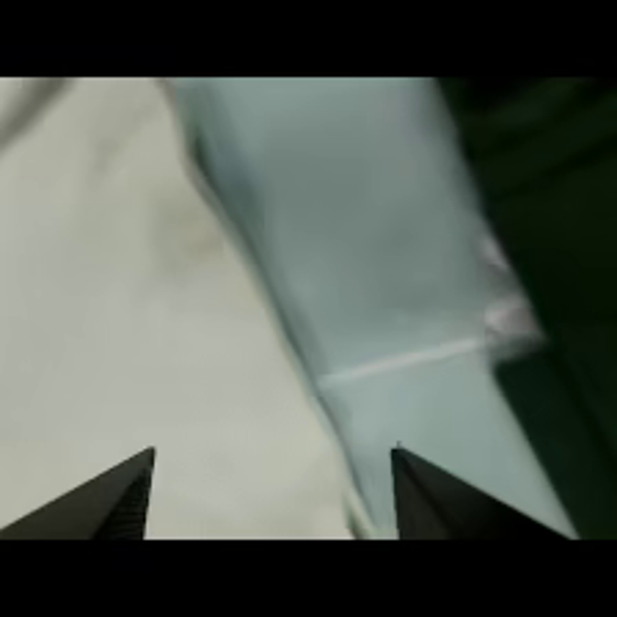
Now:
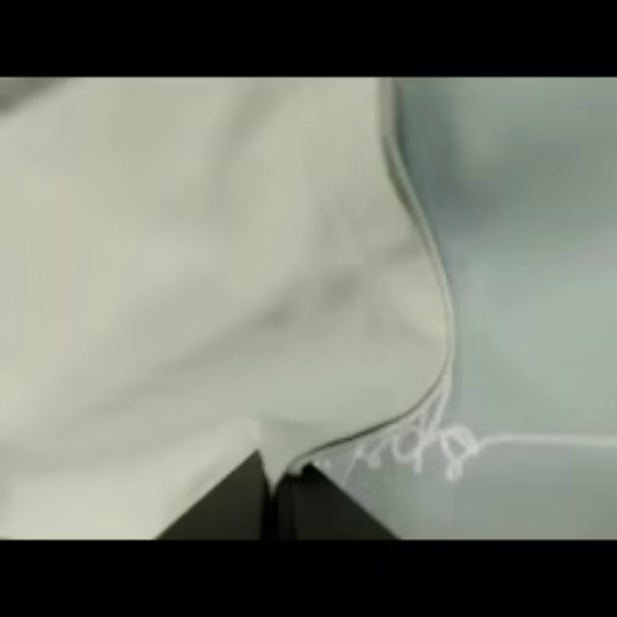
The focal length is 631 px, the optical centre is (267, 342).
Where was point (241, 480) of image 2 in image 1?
on the gripper
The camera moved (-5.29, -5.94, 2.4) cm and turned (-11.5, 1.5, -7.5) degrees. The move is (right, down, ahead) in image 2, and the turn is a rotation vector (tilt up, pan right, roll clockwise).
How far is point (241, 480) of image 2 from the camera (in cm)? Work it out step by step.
Same point in image 1: it moves with the camera, so can't triangulate
Depth by eye: about 16.6 cm
